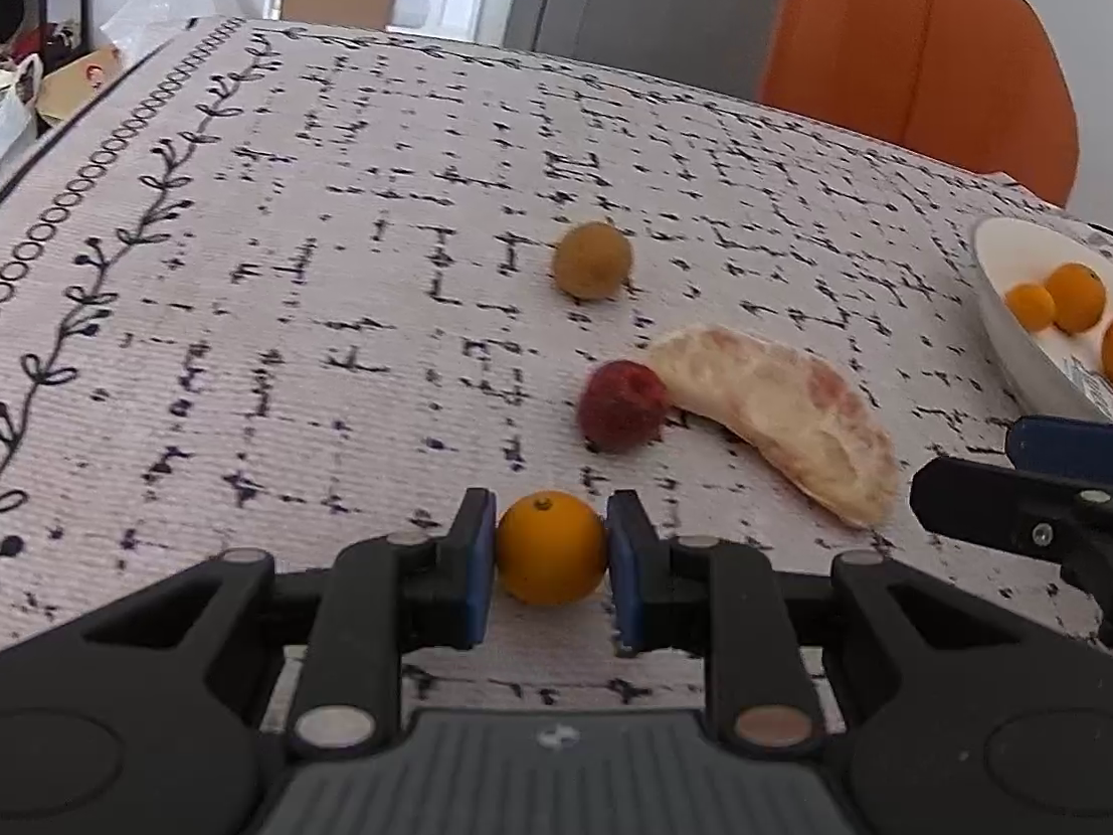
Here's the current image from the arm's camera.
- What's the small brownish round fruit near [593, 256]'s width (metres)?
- 0.026 metres
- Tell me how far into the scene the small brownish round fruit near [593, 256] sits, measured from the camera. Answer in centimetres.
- 24.0 centimetres
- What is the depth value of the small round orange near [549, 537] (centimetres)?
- 13.0 centimetres
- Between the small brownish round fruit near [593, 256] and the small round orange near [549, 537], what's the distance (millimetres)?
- 126 millimetres
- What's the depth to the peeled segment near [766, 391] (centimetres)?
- 21.6 centimetres
